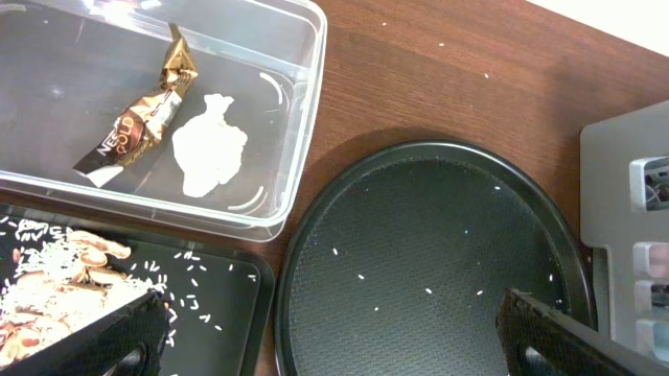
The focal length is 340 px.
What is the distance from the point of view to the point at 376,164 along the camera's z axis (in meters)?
0.367

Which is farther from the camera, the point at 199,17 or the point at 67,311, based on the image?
the point at 199,17

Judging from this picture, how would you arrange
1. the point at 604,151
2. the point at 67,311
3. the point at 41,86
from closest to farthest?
the point at 67,311 → the point at 41,86 → the point at 604,151

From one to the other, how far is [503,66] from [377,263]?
32.4 centimetres

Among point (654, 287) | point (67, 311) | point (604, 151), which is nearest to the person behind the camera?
point (67, 311)

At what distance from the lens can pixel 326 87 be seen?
38.3cm

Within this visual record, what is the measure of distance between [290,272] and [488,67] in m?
0.369

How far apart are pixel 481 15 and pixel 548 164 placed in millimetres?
224

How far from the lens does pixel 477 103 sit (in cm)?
43.3

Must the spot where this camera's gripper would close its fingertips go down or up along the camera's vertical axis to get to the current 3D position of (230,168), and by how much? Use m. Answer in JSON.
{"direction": "up", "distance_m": 0.052}

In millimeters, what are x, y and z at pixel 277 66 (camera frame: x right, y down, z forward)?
(-62, -131, 362)

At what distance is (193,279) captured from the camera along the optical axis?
1.004 ft

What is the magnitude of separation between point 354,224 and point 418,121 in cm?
15.0

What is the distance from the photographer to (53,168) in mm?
295

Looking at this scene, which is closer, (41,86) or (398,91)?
(41,86)

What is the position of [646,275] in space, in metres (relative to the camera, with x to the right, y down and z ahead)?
(0.332, 0.092, 0.357)

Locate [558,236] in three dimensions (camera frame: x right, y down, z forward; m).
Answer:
(0.270, 0.058, 0.406)

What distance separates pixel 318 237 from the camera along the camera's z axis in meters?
0.341

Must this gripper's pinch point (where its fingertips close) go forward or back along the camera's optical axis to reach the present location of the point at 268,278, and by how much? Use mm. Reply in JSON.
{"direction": "forward", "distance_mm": 225}

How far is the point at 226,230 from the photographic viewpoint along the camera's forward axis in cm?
32.0

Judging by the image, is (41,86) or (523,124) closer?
(41,86)

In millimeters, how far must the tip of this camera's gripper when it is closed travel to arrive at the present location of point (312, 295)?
244

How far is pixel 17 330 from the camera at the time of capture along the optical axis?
0.862ft

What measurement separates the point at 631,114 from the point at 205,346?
1.779ft

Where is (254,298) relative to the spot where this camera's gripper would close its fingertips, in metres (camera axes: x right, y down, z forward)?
(-0.074, 0.069, 0.221)

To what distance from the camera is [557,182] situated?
0.441 m

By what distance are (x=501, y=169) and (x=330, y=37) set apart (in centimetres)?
25.5
